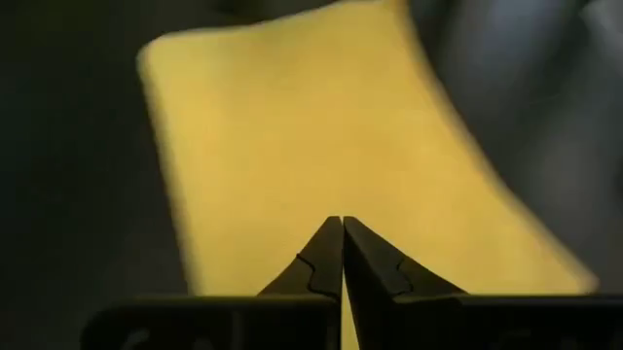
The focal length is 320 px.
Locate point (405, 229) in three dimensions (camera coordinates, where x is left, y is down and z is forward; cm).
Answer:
(-4.6, 2.6, 16.0)

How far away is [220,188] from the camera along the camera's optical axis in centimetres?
15.3

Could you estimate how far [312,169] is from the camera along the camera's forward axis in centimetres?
16.6

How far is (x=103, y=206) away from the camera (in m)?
0.144

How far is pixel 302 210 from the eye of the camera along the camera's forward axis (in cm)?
15.5

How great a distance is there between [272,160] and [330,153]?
0.107 ft

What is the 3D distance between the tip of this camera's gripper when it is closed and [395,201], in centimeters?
6.6

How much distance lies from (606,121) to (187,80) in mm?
281

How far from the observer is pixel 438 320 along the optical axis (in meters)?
0.042

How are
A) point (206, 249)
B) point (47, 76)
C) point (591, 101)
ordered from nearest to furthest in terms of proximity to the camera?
point (206, 249) → point (47, 76) → point (591, 101)

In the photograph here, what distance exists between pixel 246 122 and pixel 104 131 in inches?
2.84

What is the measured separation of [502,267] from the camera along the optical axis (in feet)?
0.521

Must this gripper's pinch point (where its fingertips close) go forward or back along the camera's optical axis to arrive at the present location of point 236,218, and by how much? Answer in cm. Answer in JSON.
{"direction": "forward", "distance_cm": 3.8}

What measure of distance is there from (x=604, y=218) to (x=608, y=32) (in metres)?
0.192

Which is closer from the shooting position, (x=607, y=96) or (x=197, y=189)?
(x=197, y=189)

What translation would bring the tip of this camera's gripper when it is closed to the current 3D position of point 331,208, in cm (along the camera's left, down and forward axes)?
(0.1, -0.4, 4.9)

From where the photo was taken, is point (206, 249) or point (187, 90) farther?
point (187, 90)

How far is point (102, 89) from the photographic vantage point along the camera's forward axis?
0.171 metres

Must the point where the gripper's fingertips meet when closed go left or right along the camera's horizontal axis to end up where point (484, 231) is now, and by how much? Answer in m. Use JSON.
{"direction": "right", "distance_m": 0.080}

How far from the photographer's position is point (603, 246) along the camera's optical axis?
6.81 inches

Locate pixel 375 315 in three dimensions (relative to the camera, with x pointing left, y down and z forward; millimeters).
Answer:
(-13, 30, 69)

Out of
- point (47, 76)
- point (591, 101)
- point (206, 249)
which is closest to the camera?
point (206, 249)

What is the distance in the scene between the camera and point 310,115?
7.17 inches

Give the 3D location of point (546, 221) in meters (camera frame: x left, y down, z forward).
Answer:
(-0.130, 0.024, 0.175)

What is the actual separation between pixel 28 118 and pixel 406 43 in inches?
9.06

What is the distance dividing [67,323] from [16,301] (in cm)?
2.2

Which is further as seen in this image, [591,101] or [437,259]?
[591,101]
